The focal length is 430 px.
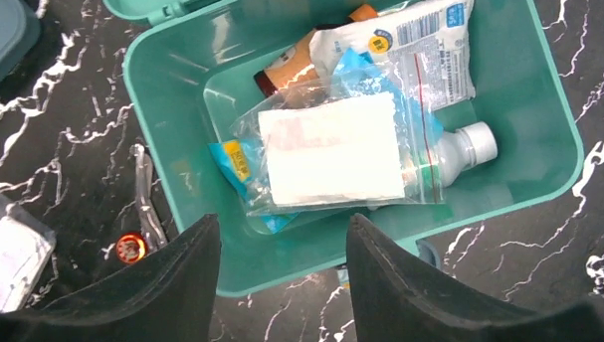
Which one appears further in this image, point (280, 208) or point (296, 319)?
point (296, 319)

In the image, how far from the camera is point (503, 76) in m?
0.268

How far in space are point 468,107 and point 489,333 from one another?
315 mm

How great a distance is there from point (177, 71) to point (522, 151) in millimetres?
232

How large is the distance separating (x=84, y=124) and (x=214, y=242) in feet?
0.967

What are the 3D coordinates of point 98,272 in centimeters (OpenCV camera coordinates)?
(-18.3, 9.1, 38.0)

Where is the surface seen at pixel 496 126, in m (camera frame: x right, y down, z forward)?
(0.135, -0.031, 0.304)

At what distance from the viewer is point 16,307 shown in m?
0.384

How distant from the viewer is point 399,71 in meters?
0.301

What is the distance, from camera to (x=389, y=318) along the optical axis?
0.278 feet

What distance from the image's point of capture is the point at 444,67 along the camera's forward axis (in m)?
0.304

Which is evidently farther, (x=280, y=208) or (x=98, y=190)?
(x=98, y=190)

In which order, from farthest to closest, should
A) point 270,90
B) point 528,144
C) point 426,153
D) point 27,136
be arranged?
point 27,136
point 270,90
point 426,153
point 528,144

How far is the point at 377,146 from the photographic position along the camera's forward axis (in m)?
0.274

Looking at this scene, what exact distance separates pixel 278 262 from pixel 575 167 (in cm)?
17.1

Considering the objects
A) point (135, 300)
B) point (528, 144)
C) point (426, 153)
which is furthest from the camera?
point (426, 153)

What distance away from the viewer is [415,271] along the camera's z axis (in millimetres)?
93

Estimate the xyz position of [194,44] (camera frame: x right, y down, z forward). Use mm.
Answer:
(-69, -81, 272)

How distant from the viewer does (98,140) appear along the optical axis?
37.0 cm

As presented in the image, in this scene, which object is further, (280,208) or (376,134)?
(280,208)

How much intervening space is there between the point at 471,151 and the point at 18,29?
1.200ft

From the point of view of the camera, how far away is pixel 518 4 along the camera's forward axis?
0.225 metres

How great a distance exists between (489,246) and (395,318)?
304mm
